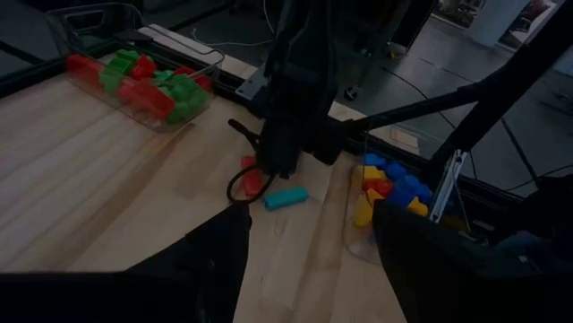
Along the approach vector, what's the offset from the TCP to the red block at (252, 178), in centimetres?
33.7 cm
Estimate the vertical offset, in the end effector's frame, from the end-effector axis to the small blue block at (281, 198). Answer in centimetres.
Down: 15.0 cm
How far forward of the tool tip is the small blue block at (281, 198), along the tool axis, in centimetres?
31.0 cm
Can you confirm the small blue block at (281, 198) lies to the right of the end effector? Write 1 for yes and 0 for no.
0
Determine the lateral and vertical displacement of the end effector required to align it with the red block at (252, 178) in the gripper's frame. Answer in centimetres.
Left: 7.1 cm and down: 12.6 cm
